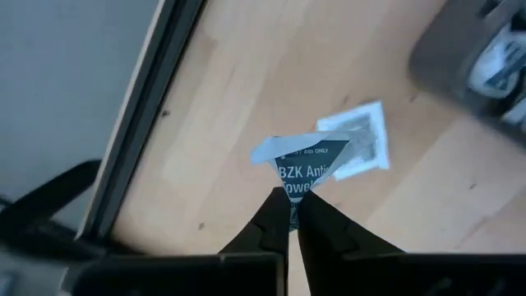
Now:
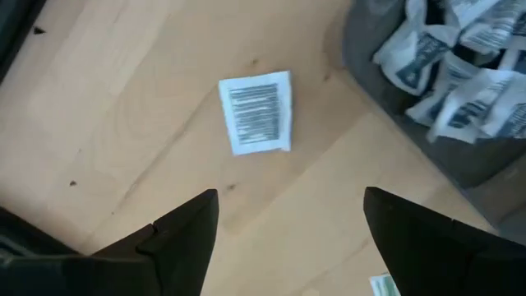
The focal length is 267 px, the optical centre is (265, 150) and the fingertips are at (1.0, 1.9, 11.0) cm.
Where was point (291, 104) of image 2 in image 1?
[384, 128]
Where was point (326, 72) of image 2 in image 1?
[412, 94]
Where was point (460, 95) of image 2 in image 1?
out of view
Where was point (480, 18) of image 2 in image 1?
out of view
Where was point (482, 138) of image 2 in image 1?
out of view
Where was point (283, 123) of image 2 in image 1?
[379, 145]
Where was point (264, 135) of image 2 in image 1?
[361, 158]
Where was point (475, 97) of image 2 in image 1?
out of view
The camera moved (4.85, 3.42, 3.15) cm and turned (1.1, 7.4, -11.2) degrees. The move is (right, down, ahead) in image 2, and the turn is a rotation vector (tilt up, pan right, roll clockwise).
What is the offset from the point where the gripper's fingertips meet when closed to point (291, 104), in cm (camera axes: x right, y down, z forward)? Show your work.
In image 1: (384, 128)
Lens distortion: small
Corrected for the turn = (384, 128) rotated by (-1.1, -7.4, 11.2) degrees = (346, 153)
Parallax in x = 346 - 291 = 55 px
Pixels from centre = 346 - 265 = 81 px
Depth = (focal length · move right - pixels from centre · move ahead) / parallax = (267 · 4.85 - 81 · 3.15) / 55 = (1294.95 - 255.15) / 55 = 1039.8 / 55 = 18.9 cm
Right of the camera = (x - centre x) · depth / focal length = (291 - 265) · 18.9 / 267 = 1.8 cm
Down from the camera = (y - centre y) · depth / focal length = (104 - 150) · 18.9 / 267 = -3.3 cm
From the fingertips = (right, down, depth) - fingertips = (1.8, -3.3, 18.9) - (1.0, 1.9, 11.0) = (0.8, -5.2, 7.9) cm
Would closing now pinch that exact spot? no
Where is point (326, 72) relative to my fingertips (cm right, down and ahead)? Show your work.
In image 1: (412, 94)
Lens distortion: small
Corrected for the turn = (412, 94) rotated by (-1.1, -7.4, 11.2) degrees = (377, 127)
Parallax in y = 127 - 72 = 55 px
Pixels from centre = 127 - 150 = -23 px
Depth = (focal length · move down - pixels from centre · move ahead) / parallax = (267 · 3.42 - (-23) · 3.15) / 55 = (913.14 - (-72.45)) / 55 = 985.59 / 55 = 17.9 cm
Right of the camera = (x - centre x) · depth / focal length = (326 - 265) · 17.9 / 267 = 4.1 cm
Down from the camera = (y - centre y) · depth / focal length = (72 - 150) · 17.9 / 267 = -5.2 cm
From the fingertips = (right, down, depth) - fingertips = (4.1, -5.2, 17.9) - (1.0, 1.9, 11.0) = (3.1, -7.1, 6.9) cm
Would closing now pinch that exact spot? no
